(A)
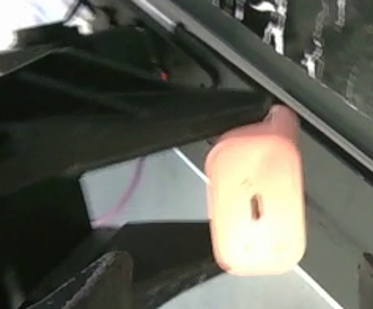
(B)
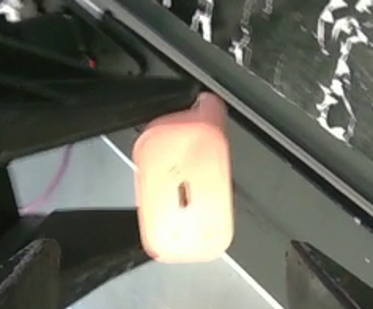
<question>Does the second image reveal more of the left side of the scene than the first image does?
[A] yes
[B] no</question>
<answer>B</answer>
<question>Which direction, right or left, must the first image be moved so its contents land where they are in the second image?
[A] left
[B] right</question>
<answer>A</answer>
